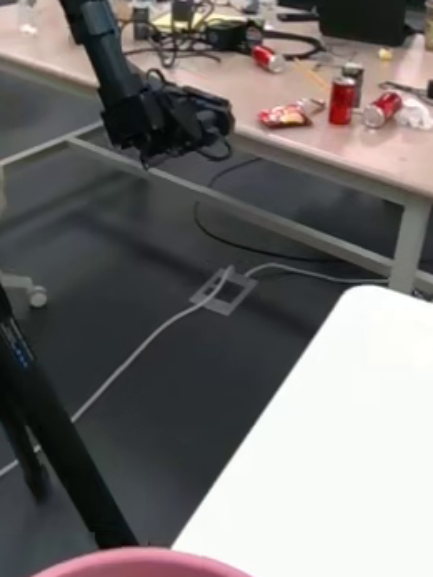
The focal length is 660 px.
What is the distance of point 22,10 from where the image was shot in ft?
6.657

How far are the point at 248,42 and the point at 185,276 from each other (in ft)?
2.670

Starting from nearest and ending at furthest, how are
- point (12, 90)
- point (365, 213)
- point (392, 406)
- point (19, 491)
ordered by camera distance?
point (392, 406)
point (19, 491)
point (365, 213)
point (12, 90)

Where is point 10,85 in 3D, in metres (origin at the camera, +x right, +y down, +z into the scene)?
(-1.260, -1.244, 3.896)

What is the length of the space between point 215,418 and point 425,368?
3.625ft

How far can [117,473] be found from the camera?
5.269 feet

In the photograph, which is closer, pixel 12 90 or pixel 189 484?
pixel 189 484

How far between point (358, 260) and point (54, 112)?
2.097 m

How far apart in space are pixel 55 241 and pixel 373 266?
1164 millimetres

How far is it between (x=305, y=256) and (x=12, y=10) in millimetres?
1368

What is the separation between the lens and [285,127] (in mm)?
1431

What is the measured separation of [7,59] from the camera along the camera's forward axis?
1820mm

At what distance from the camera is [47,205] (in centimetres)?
267.8

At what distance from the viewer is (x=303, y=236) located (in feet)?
7.197

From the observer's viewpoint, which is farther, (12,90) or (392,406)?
(12,90)

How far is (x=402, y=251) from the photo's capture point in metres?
1.349

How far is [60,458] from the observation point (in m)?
0.718

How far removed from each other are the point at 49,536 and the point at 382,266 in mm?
1234

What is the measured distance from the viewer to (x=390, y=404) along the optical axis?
2.112 feet

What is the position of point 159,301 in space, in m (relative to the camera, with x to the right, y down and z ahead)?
(-0.186, 0.039, 2.143)

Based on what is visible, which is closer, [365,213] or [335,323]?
[335,323]

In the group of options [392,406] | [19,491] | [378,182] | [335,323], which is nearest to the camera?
[392,406]

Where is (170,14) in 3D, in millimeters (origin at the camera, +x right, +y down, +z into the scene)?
(-154, -918, 2098)
